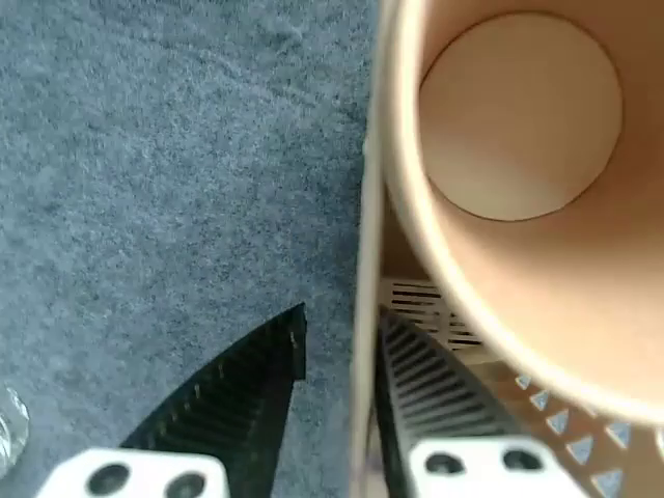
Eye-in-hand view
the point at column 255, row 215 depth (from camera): 23 centimeters
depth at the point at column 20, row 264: 25 centimeters
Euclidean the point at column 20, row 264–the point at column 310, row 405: 17 centimeters
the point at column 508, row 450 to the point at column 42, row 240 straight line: 24 centimeters
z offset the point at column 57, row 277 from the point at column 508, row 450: 17 centimeters
